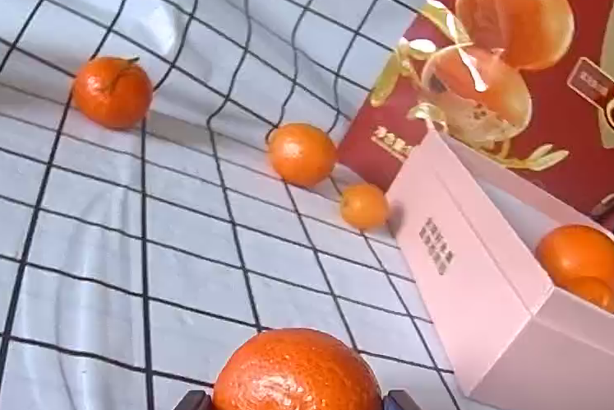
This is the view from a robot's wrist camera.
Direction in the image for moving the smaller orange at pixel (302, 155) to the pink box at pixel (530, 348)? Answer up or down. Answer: down
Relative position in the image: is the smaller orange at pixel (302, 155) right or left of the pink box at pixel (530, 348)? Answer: left
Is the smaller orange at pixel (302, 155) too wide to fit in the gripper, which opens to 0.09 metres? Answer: no
